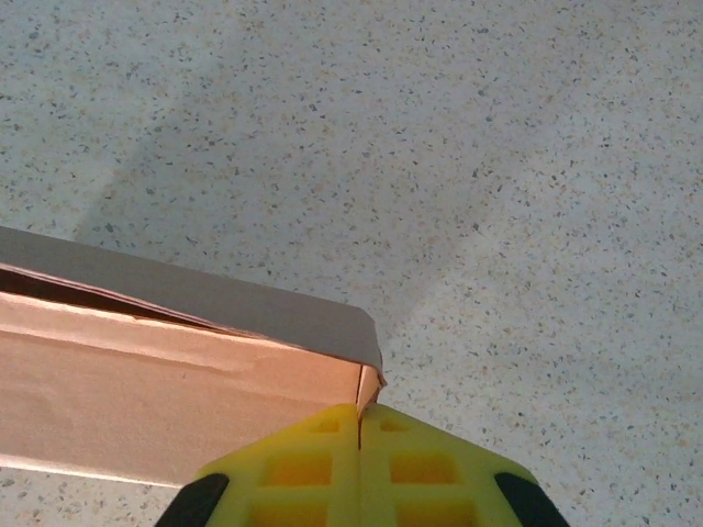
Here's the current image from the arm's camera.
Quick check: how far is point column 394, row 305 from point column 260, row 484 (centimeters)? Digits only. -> 16.3
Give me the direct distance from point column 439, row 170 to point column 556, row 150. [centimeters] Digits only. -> 7.4
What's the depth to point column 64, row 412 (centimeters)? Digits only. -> 11.1
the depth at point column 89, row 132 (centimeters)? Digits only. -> 22.2
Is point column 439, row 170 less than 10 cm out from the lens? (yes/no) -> No.
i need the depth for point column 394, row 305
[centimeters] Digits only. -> 22.2
